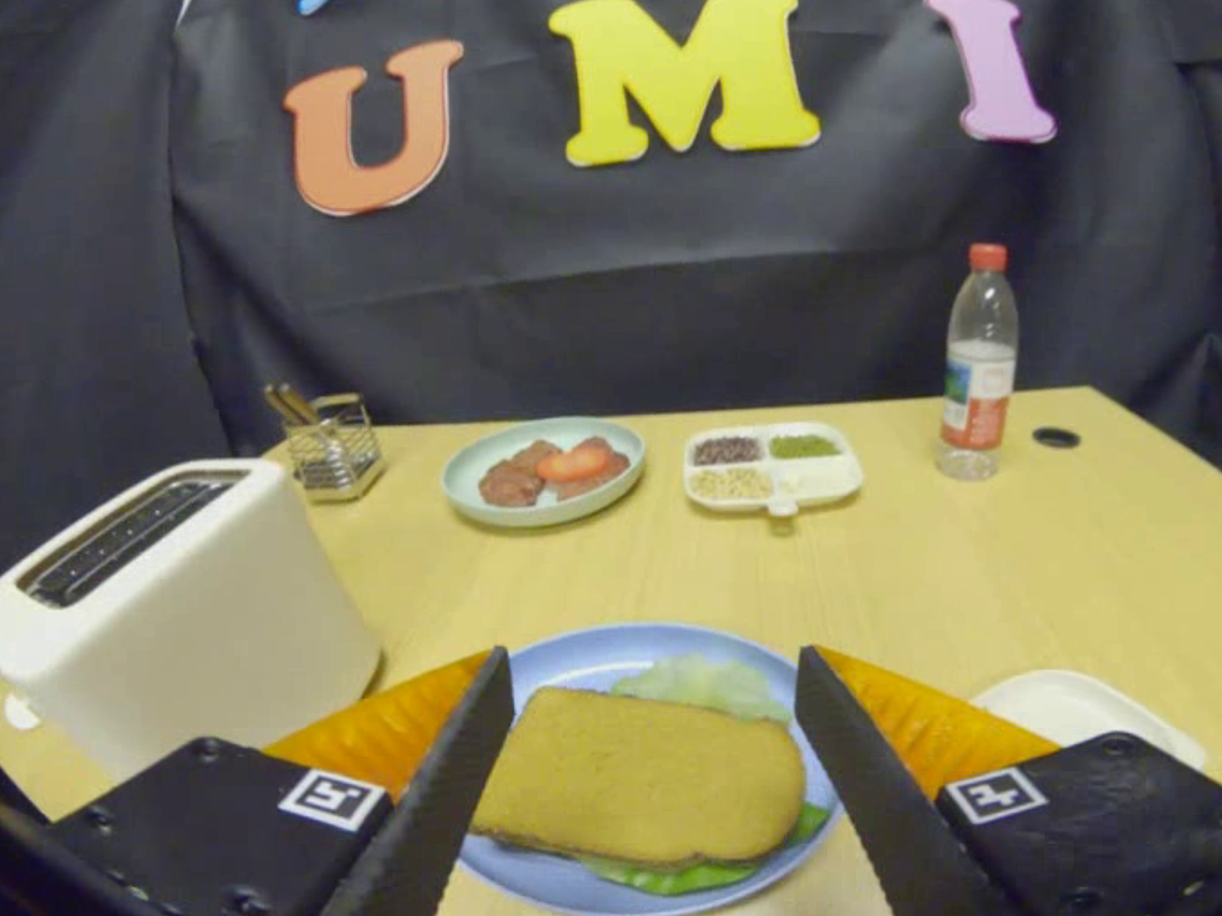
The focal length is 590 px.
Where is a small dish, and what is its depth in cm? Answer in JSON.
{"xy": [560, 428], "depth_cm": 63.9}
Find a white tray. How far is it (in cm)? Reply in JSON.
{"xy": [810, 482], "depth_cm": 49.6}
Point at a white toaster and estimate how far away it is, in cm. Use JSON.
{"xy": [214, 596], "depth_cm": 18.1}
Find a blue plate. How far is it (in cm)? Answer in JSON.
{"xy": [585, 659], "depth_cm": 28.2}
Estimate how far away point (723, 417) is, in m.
0.698
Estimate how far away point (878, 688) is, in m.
0.113
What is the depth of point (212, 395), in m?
0.822
